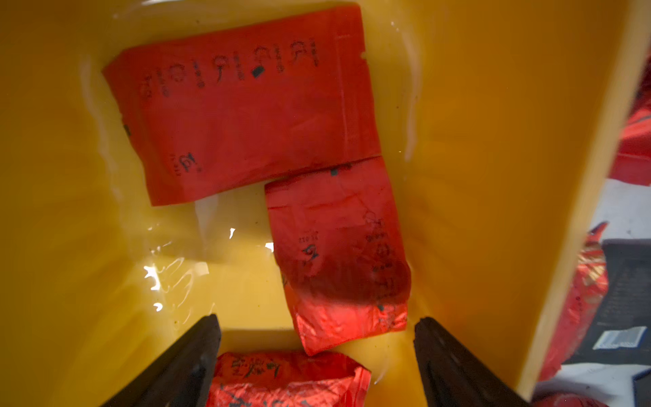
Operator: The creased red sachet located at 265,379 sits on which side of the fingers, left or right?
Robot: Left.
Operator: What move in the gripper's own frame would carry the fingertips to the red bag located at 247,105?
Robot: 0.027 m to the left, then 0.079 m up, then 0.029 m forward.
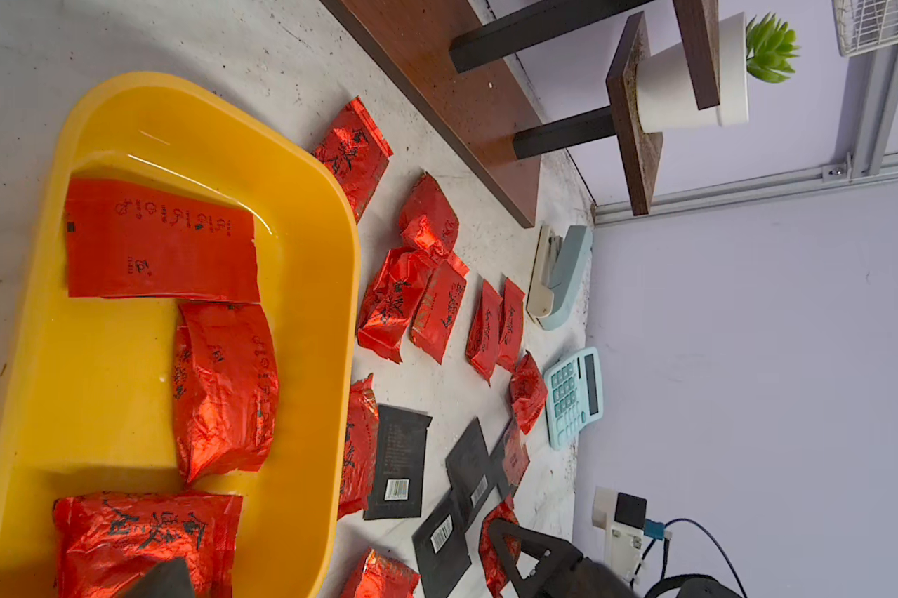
Operator: The red tea bag located at 226,387 sits on which side of the fingers, left or right?
Robot: Left.
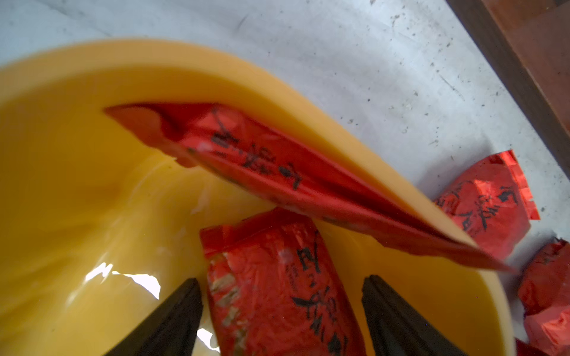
Operator: The shallow yellow plastic storage box located at 105,210 sits on which side of the fingers, left or right?
Robot: Left.
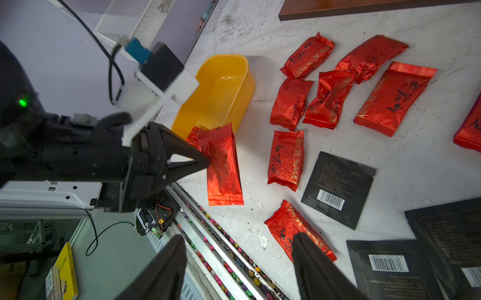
Operator: The shallow yellow plastic storage box located at 216,106 sits on which side of the fingers, left or right?
Robot: Left.
